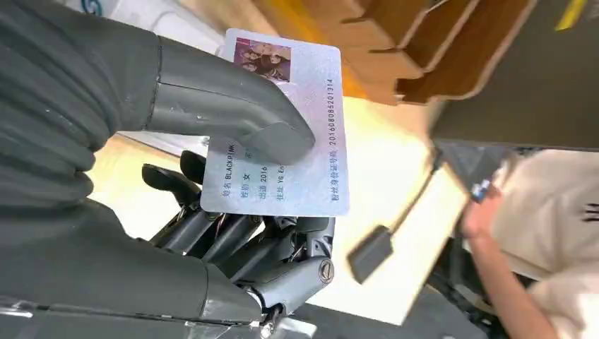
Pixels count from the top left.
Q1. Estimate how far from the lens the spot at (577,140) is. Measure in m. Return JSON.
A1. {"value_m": 0.297}

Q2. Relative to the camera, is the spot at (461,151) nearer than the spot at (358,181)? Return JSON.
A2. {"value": false}

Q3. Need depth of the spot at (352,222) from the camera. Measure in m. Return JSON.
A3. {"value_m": 0.411}

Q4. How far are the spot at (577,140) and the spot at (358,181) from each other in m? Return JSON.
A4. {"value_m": 0.224}

